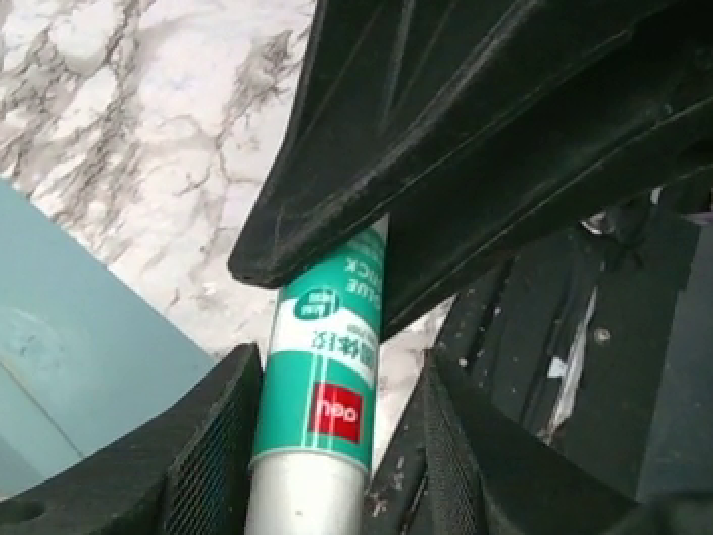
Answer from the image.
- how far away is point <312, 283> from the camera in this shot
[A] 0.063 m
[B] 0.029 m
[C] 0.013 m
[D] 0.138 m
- D
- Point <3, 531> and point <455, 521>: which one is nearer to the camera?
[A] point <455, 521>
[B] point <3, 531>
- B
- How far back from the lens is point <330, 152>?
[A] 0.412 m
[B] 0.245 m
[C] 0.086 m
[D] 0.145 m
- D
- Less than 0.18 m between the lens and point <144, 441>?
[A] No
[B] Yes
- B
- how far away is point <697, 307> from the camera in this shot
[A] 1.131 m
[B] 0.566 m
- B
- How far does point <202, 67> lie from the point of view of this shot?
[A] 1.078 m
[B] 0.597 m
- B
